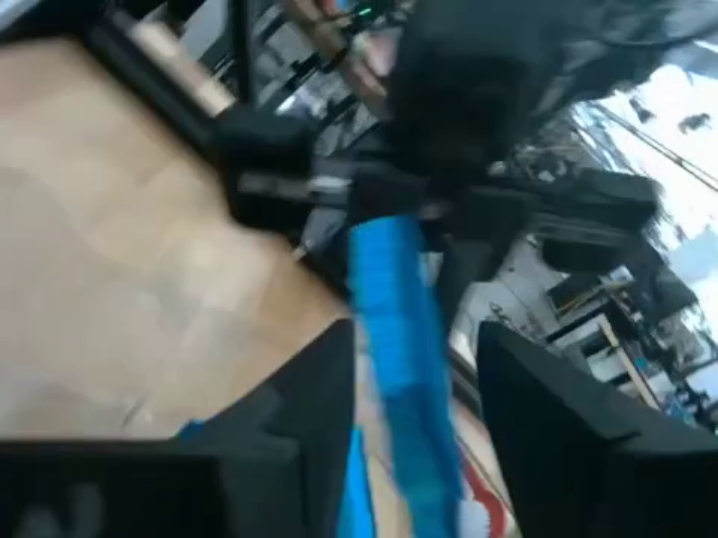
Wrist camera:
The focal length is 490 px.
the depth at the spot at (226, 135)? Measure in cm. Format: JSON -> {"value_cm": 19.4}
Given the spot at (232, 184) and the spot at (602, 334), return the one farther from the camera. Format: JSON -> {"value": "spot at (602, 334)"}
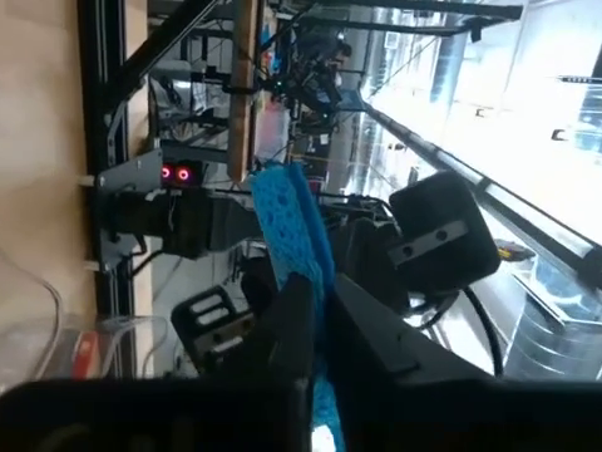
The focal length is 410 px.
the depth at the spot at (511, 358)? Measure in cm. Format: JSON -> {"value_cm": 258.7}
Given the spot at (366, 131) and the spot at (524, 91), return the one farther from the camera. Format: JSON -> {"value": "spot at (366, 131)"}
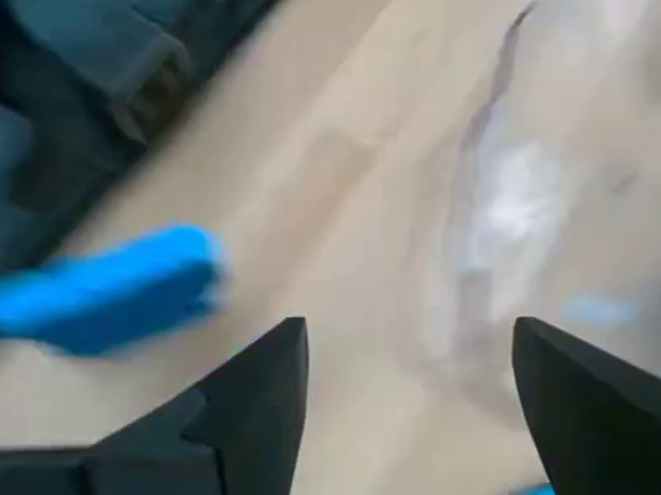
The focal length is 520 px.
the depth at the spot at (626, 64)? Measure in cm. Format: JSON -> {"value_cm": 32.9}
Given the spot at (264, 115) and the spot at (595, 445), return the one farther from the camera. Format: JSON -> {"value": "spot at (264, 115)"}
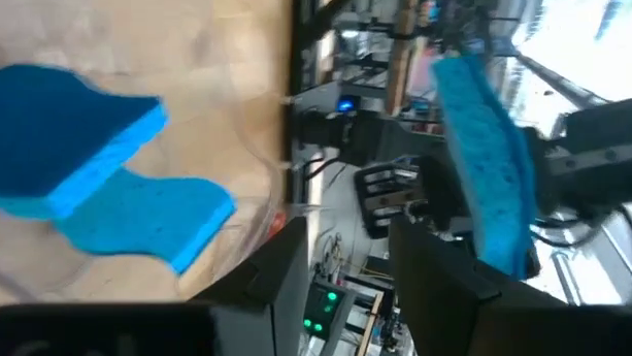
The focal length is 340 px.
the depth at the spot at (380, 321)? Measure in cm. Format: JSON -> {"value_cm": 354.8}
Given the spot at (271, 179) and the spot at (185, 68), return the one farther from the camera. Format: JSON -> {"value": "spot at (271, 179)"}
